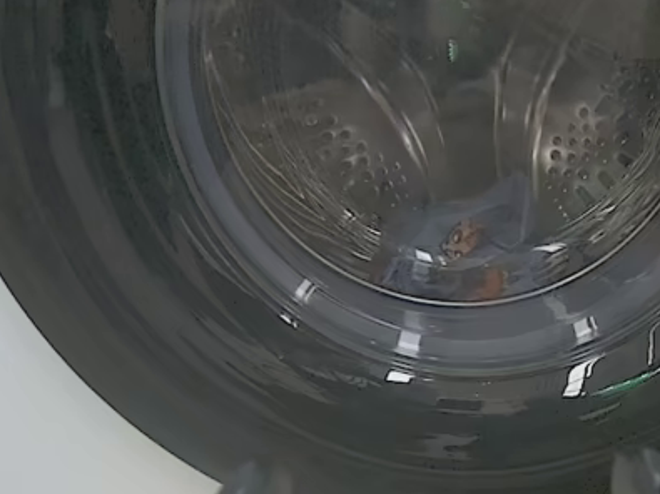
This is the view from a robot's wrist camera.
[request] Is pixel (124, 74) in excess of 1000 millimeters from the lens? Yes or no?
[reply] no
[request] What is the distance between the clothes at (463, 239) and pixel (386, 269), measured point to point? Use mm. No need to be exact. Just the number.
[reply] 46
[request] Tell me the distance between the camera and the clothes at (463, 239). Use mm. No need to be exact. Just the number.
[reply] 451
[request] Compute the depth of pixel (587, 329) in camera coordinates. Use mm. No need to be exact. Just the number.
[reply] 432
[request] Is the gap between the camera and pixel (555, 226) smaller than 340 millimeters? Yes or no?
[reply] no
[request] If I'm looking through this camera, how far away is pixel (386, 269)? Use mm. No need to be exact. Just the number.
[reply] 459
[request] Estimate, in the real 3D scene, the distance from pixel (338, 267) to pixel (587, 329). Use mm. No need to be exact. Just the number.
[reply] 142
